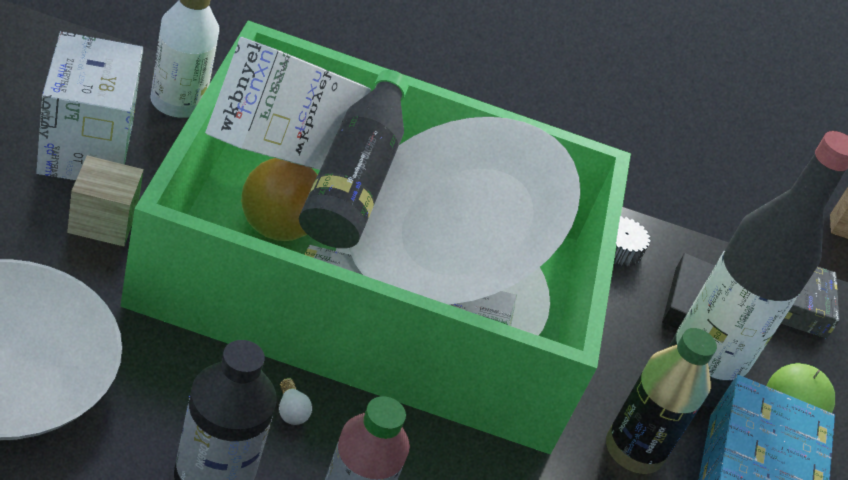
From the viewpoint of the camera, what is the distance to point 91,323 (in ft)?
3.585

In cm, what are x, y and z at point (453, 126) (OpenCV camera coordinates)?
(2.8, -10.6, 122.8)

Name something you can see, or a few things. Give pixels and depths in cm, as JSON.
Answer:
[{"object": "box", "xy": [87, 104], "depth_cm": 118.2}, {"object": "bottle", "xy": [227, 417], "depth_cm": 95.6}]

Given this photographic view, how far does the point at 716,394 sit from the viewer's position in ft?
4.054

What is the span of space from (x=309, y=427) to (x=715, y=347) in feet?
1.136

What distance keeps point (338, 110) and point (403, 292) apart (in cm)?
20.4

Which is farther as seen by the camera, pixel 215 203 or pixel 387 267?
pixel 215 203

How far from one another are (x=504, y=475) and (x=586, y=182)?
335 millimetres

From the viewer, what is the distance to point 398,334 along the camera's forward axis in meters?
1.099

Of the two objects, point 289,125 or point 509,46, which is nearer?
point 289,125

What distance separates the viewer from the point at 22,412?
1.041 m

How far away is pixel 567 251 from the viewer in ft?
4.430

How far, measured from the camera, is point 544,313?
4.076 ft

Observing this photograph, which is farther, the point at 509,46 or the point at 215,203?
the point at 509,46

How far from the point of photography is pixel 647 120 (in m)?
3.155

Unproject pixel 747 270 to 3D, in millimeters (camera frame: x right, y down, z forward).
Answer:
(281, 26, 1139)

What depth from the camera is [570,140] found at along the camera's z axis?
1288 mm

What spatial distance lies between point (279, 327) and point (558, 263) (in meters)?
0.338
